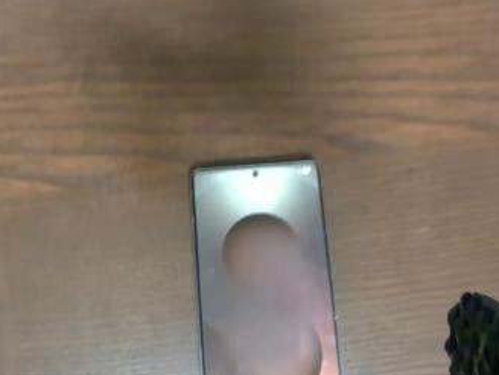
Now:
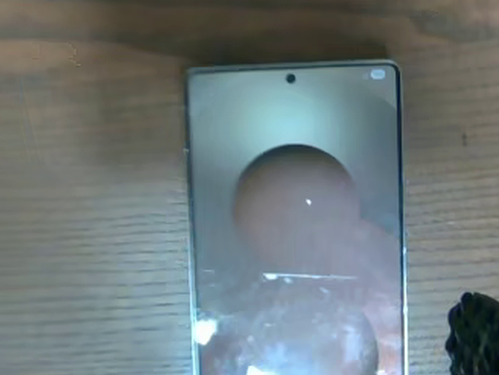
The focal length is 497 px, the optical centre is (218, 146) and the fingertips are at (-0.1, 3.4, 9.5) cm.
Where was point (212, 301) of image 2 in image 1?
[210, 319]
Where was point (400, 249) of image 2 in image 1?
[327, 276]
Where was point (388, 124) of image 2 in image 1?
[314, 199]
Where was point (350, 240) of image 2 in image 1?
[297, 273]
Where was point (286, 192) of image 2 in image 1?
[255, 244]
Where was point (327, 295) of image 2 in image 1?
[285, 311]
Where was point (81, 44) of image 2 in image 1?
[126, 158]
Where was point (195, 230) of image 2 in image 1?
[198, 272]
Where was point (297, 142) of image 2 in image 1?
[261, 212]
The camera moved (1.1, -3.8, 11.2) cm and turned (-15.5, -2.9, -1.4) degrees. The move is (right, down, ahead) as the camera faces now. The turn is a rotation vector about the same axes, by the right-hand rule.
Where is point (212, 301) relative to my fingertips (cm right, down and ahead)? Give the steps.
Same point in image 1: (210, 319)
Lens distortion: small
Without the rotation = (210, 319) rotated by (15.5, 2.9, 1.4) degrees = (233, 178)
Disparity in y = 178 - 301 = -123 px
Pixels from centre = 178 - 146 = 32 px
Depth = (focal length * move down - pixels from centre * move ahead) / disparity = (497 * (-3.8) - 32 * 11.2) / (-123) = (-1888.6 - 358.4) / (-123) = -2247 / (-123) = 18.3 cm
Right of the camera = (x - centre x) * depth / focal length = (212 - 218) * 18.3 / 497 = -0.2 cm
Down from the camera = (y - centre y) * depth / focal length = (301 - 146) * 18.3 / 497 = 5.7 cm
From the fingertips = (right, down, depth) - fingertips = (-0.2, 5.7, 18.3) - (-0.1, 3.4, 9.5) = (-0.1, 2.3, 8.8) cm
If I closed now, would that point be between the fingertips? no
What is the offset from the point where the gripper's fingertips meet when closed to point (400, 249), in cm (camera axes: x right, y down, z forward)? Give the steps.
Same point in image 1: (327, 276)
Lens distortion: small
Without the rotation = (327, 276) rotated by (15.5, 2.9, 1.4) degrees = (348, 142)
Disparity in y = 142 - 249 = -107 px
Pixels from centre = 142 - 146 = -4 px
Depth = (focal length * move down - pixels from centre * move ahead) / disparity = (497 * (-3.8) - (-4) * 11.2) / (-107) = (-1888.6 - (-44.8)) / (-107) = -1843.8 / (-107) = 17.2 cm
Right of the camera = (x - centre x) * depth / focal length = (400 - 218) * 17.2 / 497 = 6.3 cm
Down from the camera = (y - centre y) * depth / focal length = (249 - 146) * 17.2 / 497 = 3.6 cm
From the fingertips = (right, down, depth) - fingertips = (6.3, 3.6, 17.2) - (-0.1, 3.4, 9.5) = (6.4, 0.2, 7.7) cm
If I closed now, would that point be between the fingertips? no
